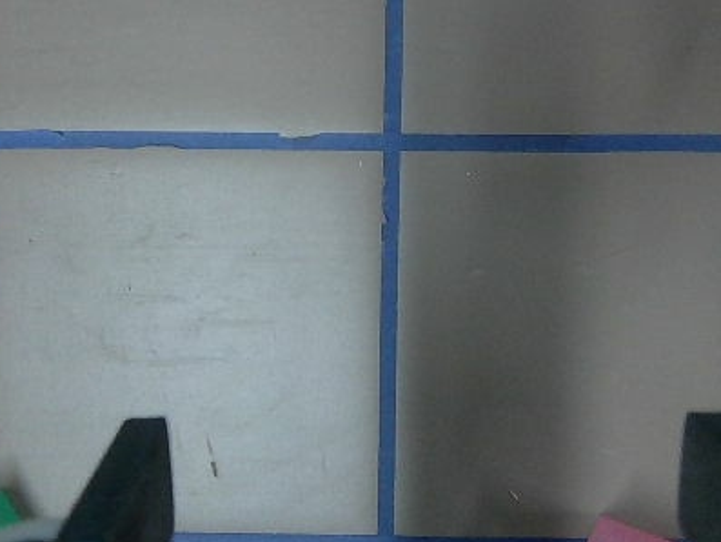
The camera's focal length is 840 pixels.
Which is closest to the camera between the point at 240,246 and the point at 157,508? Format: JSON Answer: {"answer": "point at 157,508"}
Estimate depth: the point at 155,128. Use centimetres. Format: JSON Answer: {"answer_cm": 47.8}
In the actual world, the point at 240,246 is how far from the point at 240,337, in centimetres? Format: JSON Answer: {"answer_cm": 5.3}
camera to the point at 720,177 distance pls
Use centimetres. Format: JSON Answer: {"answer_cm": 47.8}
